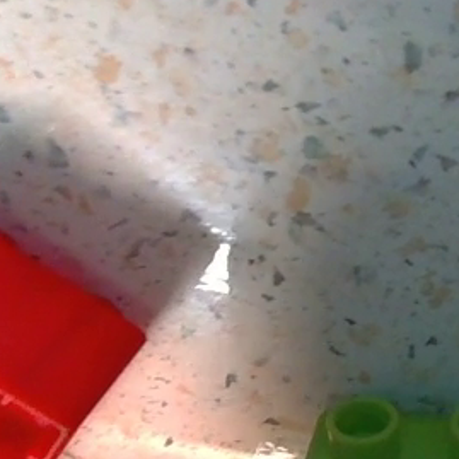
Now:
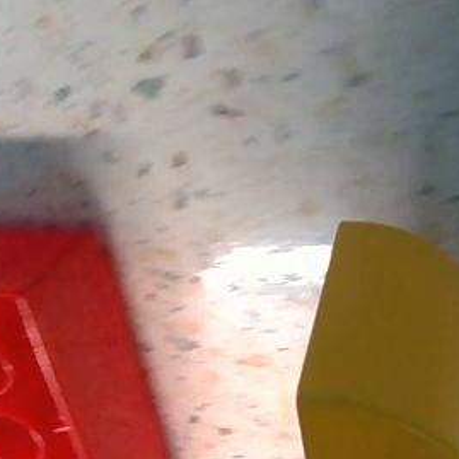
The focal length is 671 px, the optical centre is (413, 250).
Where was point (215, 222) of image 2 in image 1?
out of view
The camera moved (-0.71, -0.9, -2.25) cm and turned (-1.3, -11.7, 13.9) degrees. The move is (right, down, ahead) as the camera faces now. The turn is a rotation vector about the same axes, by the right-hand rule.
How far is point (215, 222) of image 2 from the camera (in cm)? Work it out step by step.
In image 1: out of view, so can't triangulate
Depth: about 11.0 cm
